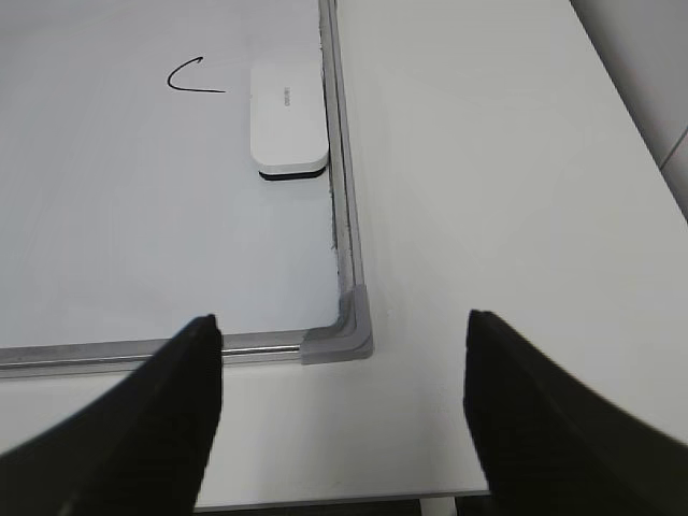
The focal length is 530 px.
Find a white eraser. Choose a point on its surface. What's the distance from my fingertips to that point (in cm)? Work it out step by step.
Where the fingertips would meet: pixel (341, 348), depth ≈ 12.1 cm
White eraser: pixel (290, 144), depth ≈ 43.0 cm
Forward = object depth - fingertip depth = 43.0 - 12.1 = 30.9 cm
Right of the fingertips ≈ -4.4 cm
Down from the fingertips ≈ -10.2 cm
Straight-line distance = √(forward² + right² + down²) = √(30.9² + (-4.4)² + (-10.2)²) = 32.8 cm
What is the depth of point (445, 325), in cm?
35.3
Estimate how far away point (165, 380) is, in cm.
8.9
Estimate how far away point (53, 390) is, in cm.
33.3
